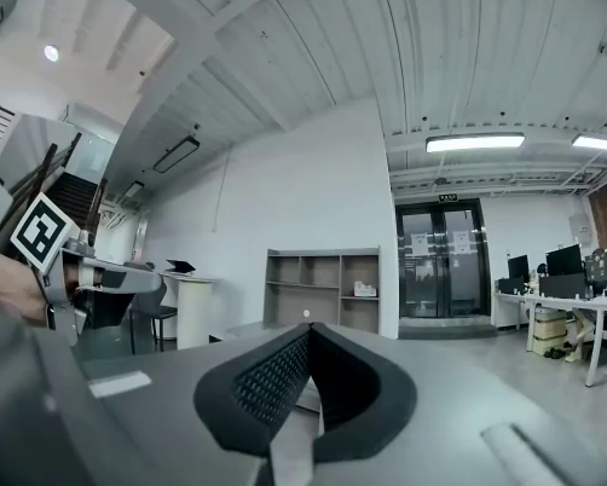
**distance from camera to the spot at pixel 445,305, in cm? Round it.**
Its depth is about 289 cm.

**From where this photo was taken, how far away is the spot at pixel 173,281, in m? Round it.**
That's 1.67 m.

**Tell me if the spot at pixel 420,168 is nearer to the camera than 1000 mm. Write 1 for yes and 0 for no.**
0

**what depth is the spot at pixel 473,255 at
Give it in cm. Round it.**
Approximately 277 cm.

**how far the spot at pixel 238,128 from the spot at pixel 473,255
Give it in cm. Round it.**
Around 461 cm, point to point.

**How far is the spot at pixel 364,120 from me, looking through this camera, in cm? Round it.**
The depth is 143 cm.

